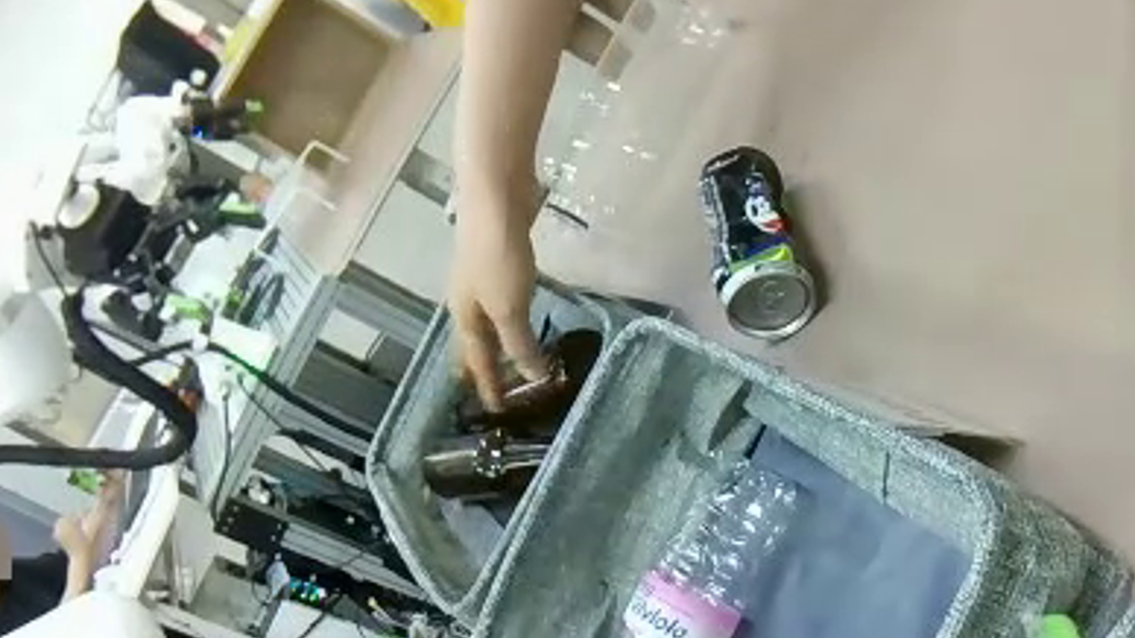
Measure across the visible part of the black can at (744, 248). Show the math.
True size ≈ 5.1 cm
Edges: (713, 259), (793, 232)
Apparent size = √((793 − 713)² + (259 − 232)²) = 84 px
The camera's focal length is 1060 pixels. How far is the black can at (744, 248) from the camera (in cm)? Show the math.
Distance from the camera = focal length × true size ÷ apparent size = 1060 × 5.1 ÷ 84 = 64.4 cm
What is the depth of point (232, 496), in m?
2.080
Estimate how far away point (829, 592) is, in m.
0.516
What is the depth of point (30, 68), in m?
4.104
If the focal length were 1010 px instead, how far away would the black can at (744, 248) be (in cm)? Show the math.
Distance from the camera = focal length × true size ÷ apparent size = 1010 × 5.1 ÷ 84 = 61.3 cm
